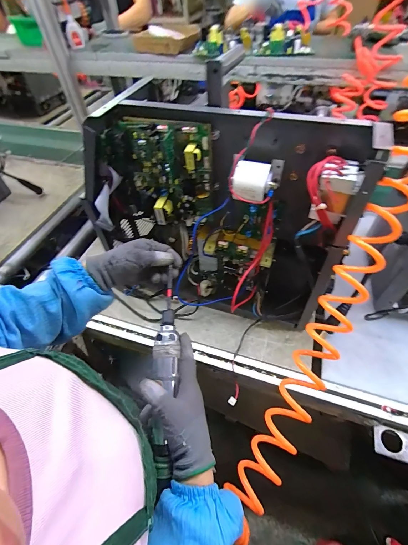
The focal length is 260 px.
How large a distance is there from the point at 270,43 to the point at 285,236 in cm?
56.9

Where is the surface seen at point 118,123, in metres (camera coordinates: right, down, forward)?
(-0.155, -0.269, 0.476)

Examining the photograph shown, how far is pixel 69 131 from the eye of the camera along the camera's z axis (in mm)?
1375

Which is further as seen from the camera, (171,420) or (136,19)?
(136,19)

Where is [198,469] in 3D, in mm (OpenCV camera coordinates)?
(-7, 234, 314)

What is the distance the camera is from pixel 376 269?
0.378 m

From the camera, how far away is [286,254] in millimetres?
580

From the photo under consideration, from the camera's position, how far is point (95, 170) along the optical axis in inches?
20.63

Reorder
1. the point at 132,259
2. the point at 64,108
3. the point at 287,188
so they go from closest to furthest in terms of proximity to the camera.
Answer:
the point at 132,259 < the point at 287,188 < the point at 64,108

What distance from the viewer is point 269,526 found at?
92.0cm

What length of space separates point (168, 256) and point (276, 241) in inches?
10.36

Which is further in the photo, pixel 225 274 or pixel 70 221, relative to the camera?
pixel 70 221

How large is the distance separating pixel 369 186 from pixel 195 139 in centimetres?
28.6

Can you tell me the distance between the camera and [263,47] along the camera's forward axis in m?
0.724

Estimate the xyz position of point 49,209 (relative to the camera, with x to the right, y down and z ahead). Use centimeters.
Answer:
(-58.6, -24.0, 99.8)

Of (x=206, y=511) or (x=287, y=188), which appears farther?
(x=287, y=188)

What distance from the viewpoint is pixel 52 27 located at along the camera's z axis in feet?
2.714

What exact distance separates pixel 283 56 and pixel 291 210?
1.635 ft

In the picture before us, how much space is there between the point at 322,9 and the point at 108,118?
1.603 meters

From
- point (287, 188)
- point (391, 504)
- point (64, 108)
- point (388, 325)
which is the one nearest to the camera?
point (287, 188)

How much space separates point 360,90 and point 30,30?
1.007m

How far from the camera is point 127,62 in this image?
0.831 meters

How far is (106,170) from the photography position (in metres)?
0.516
